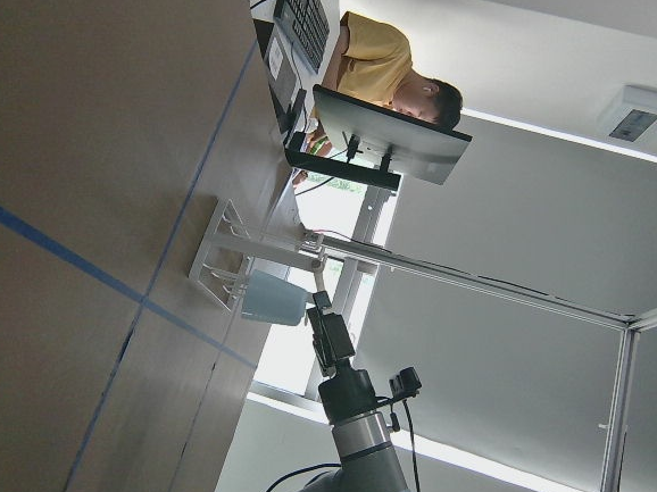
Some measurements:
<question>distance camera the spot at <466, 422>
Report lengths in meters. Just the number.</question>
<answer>2.444</answer>
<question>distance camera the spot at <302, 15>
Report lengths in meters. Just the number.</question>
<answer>1.224</answer>
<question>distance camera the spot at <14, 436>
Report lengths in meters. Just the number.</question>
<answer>0.453</answer>
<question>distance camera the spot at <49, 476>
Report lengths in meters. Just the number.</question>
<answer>0.527</answer>
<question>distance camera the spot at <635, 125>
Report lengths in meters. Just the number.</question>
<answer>2.472</answer>
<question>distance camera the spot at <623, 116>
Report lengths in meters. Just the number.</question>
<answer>2.434</answer>
